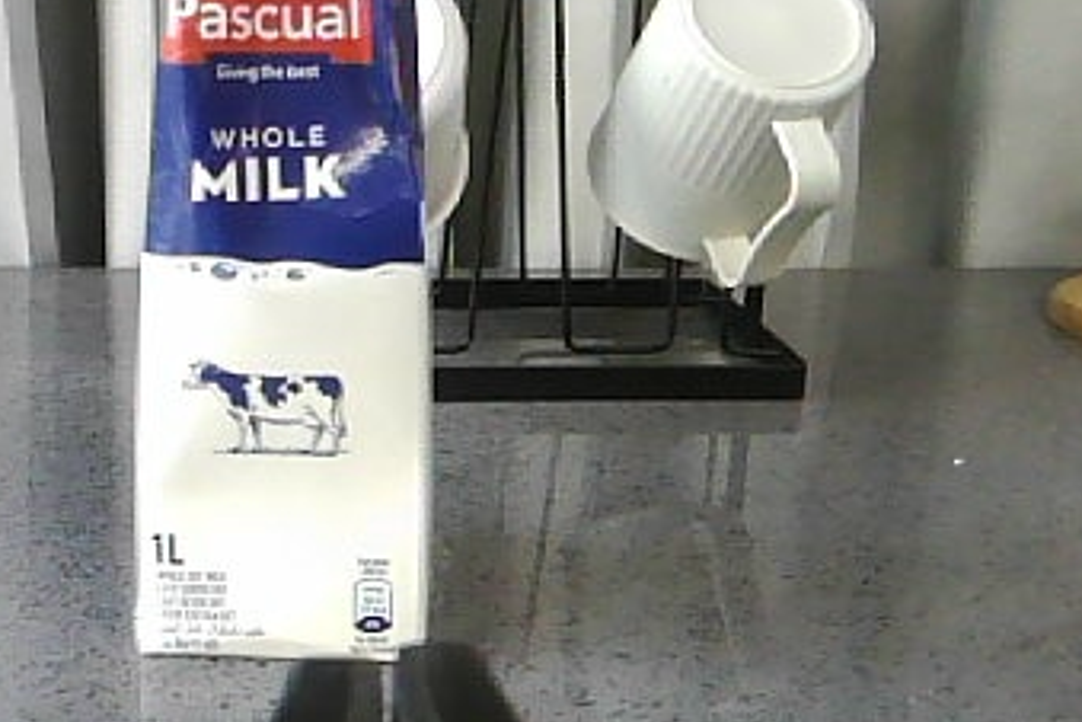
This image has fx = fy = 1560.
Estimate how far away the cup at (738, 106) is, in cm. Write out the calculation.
Real size ≈ 8.2 cm
Opposite edges: (634, 54), (837, 156)
Apparent size = sqrt((837 - 634)^2 + (156 - 54)^2) = 227 px
Depth = focal length * real size / apparent size = 1560 * 8.2 / 227 = 56.4 cm
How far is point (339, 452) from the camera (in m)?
0.379
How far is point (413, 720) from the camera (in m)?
0.101
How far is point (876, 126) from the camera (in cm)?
80.8
